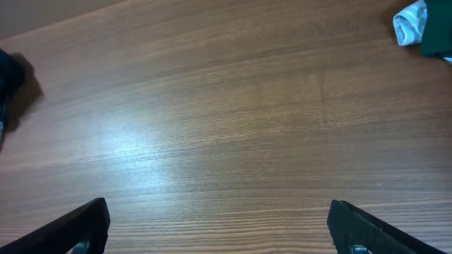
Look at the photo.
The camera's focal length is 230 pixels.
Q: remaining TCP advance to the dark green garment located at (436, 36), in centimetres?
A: Close to 28.7 cm.
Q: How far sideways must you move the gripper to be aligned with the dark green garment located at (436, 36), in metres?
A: 0.309 m right to line up with the dark green garment located at (436, 36).
